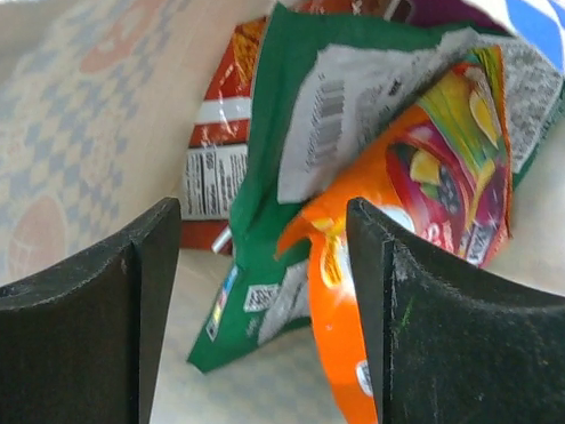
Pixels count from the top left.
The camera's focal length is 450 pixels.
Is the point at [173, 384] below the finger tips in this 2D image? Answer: yes
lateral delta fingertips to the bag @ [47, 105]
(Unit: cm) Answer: 9.6cm left
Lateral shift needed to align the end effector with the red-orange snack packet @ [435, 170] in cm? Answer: 7.4cm right
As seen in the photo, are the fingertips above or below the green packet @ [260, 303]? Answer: above
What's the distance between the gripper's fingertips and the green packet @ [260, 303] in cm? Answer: 7.6cm
